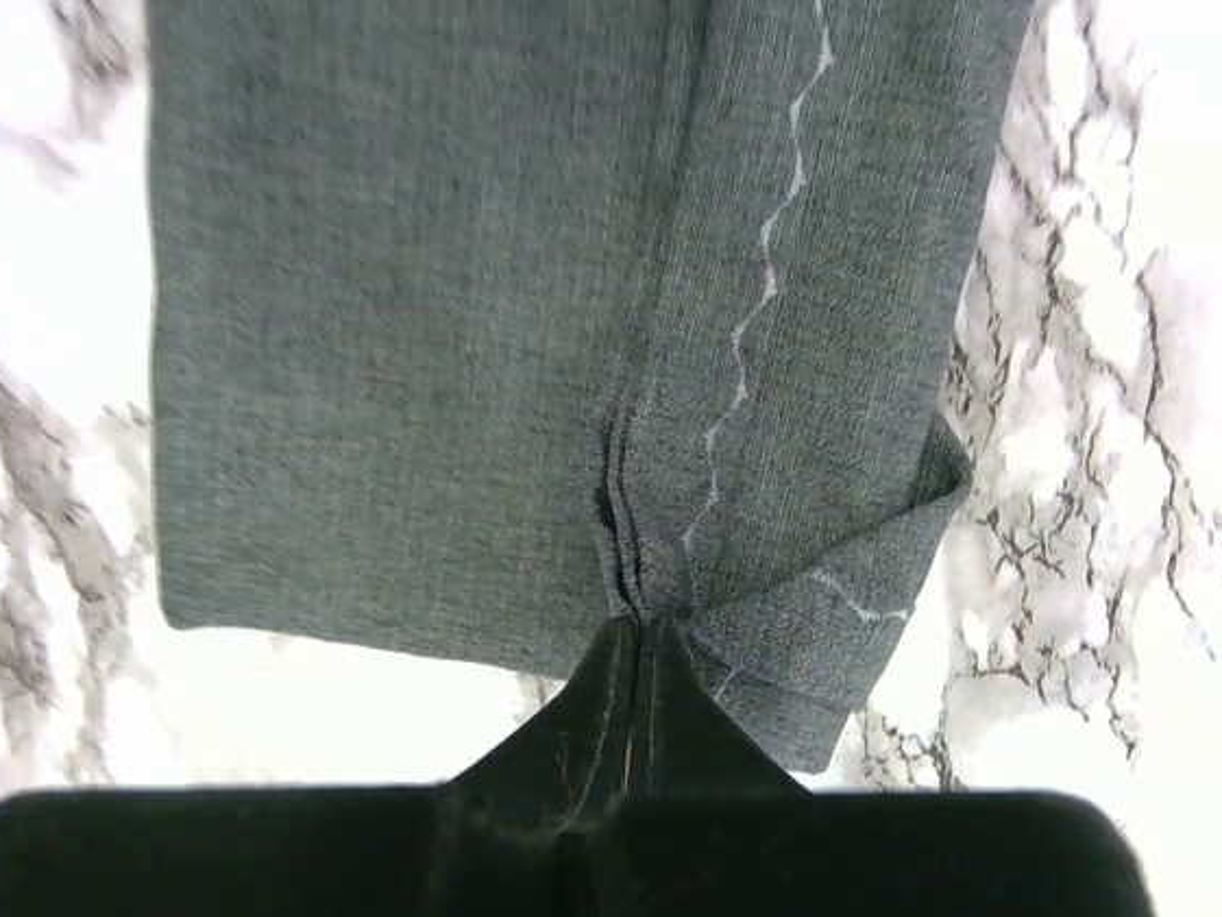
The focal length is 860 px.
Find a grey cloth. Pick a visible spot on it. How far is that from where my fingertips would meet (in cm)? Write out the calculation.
Where the fingertips would meet: pixel (644, 640), depth ~ 14.9 cm
Grey cloth: pixel (558, 299), depth ~ 18.7 cm
Forward = object depth - fingertip depth = 18.7 - 14.9 = 3.8 cm
Right of the fingertips ~ -2.0 cm
Down from the fingertips ~ -6.9 cm
Straight-line distance = sqrt(forward**2 + right**2 + down**2) = sqrt(3.8**2 + (-2.0)**2 + (-6.9)**2) = 8.1 cm
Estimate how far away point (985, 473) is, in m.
0.203
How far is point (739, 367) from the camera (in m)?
0.184
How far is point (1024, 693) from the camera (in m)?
0.220
